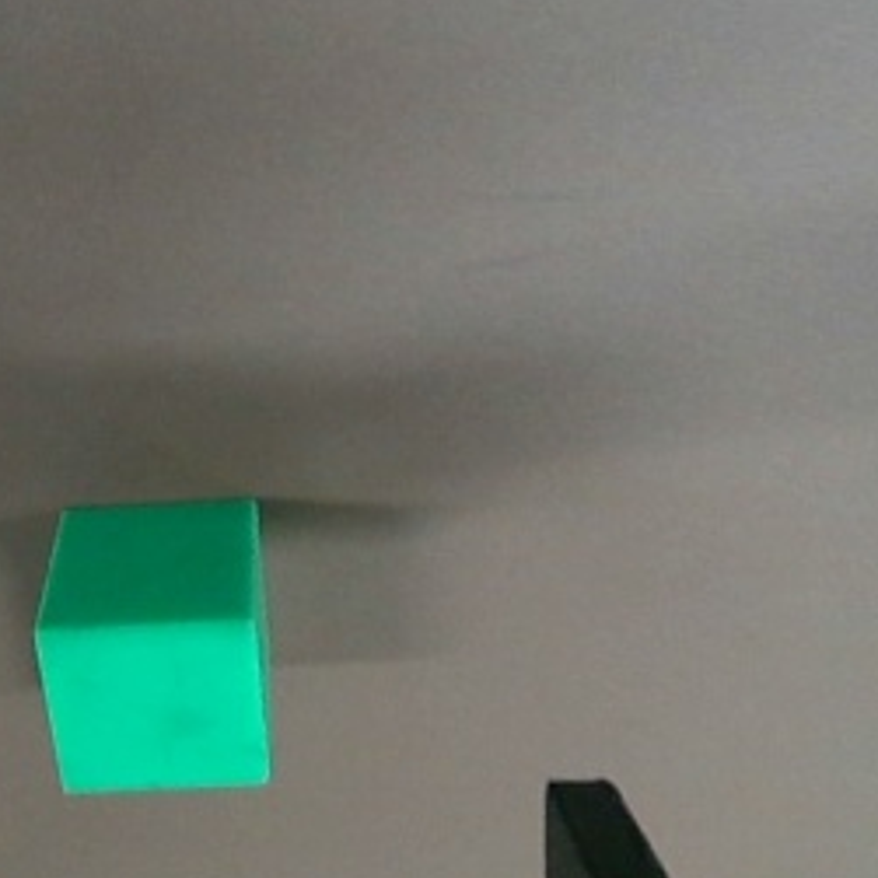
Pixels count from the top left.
The green cube has a width of 3.7 cm.
